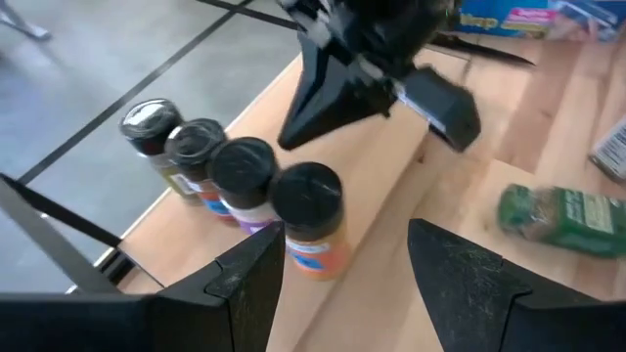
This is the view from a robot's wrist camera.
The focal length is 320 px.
Q1. How far in front of the end effector tip, along its axis, is the orange-labelled jar at (x=307, y=192)? Report lengths in m. Roughly is fine. Digits only.
A1. 0.07

Q2. The orange-labelled jar at (x=307, y=192): left or right of the hand?
A2. left

